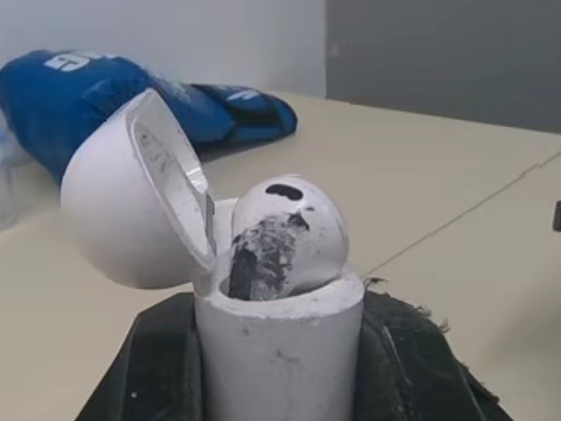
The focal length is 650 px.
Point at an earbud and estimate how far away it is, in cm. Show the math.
Pixel: (291, 244)
Edges: (234, 238), (347, 238)
Size in the image = 347 - 234 = 113 px
Real size ≈ 1.4 cm
Depth = focal length * real size / size in the image = 650 * 1.4 / 113 = 8.1 cm
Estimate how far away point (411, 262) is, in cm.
41.2
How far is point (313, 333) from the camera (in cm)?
7.2
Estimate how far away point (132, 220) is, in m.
0.072
